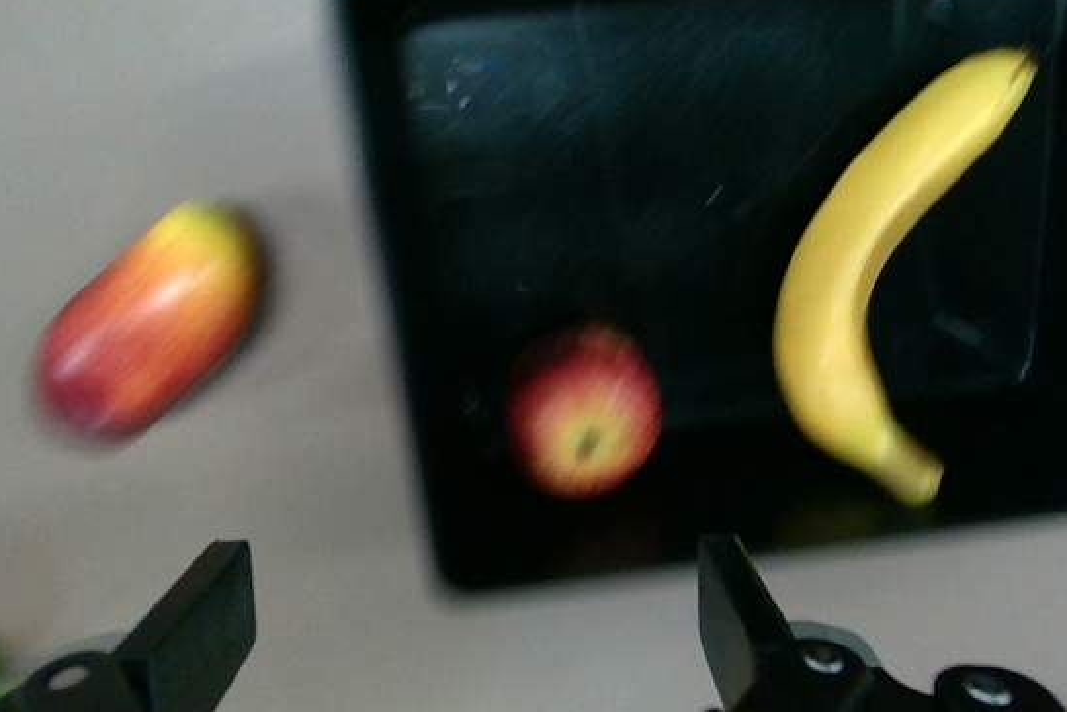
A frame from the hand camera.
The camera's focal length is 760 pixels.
Query: Would the apple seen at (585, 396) be narrow enough for fingers opened to 4.9 cm?
Options: No | Yes
Result: No
Query: For a robot that picked up the yellow banana, which way would it carry it to reach the box seen at (610, 124), left or right in the frame?
Options: right | left
Result: left
Query: For the box seen at (610, 124) to reach the location of the apple seen at (585, 396), what distances along the camera's left/right, up/down and forward/back are needed?
Options: 1.4 cm to the left, 12.0 cm down, 2.7 cm back | 1.4 cm to the left, 12.0 cm up, 2.7 cm back
Result: 1.4 cm to the left, 12.0 cm down, 2.7 cm back
Query: To land on the yellow banana, should the apple move up or down on screen?
Options: down | up
Result: up
